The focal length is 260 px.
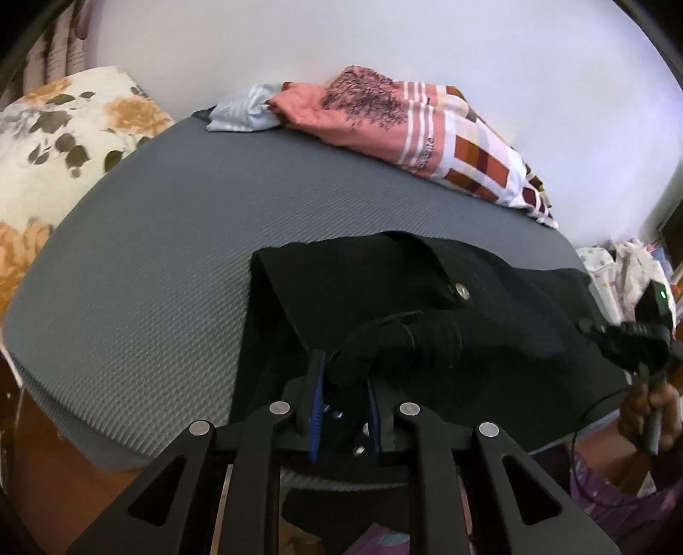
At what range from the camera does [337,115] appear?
0.402 metres

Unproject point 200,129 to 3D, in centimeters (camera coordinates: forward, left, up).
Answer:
(40.2, 28.8, 32.0)

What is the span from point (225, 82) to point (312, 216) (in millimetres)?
497

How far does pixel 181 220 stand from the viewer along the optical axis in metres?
0.248

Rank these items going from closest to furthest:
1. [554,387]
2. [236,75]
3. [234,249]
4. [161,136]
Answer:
[554,387]
[234,249]
[161,136]
[236,75]

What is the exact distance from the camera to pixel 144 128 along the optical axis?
0.342 metres

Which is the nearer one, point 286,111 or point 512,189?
point 286,111

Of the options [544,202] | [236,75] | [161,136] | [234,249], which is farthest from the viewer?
[544,202]

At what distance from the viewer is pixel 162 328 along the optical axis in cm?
17.5

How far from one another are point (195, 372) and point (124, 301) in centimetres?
10.1

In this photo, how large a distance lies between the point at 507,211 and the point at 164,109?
3.063 ft

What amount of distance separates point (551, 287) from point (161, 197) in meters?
0.466

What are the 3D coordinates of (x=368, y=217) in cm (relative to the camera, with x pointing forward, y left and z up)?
(33.6, -3.4, 9.4)

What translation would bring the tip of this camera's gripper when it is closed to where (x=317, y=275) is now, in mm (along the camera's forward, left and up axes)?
(55, 17, 44)

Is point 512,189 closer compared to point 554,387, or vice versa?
point 554,387

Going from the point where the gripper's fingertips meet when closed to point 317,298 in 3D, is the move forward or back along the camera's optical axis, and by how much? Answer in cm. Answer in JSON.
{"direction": "forward", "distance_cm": 4.4}

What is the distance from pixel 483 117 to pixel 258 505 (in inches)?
30.38

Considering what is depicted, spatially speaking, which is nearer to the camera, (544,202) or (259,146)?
(259,146)

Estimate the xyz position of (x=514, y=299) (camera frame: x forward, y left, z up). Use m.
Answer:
(0.182, -0.140, -0.009)

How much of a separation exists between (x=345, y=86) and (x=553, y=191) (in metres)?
0.748

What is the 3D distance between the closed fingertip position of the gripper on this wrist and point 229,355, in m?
0.101

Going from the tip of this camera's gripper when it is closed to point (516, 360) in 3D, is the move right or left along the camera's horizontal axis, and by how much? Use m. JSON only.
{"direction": "right", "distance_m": 0.118}

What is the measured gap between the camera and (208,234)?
24.7 cm

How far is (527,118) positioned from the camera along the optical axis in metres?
0.468

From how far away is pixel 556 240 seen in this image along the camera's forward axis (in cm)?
56.8

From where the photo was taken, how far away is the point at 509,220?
504 millimetres

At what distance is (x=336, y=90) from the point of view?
40.0cm
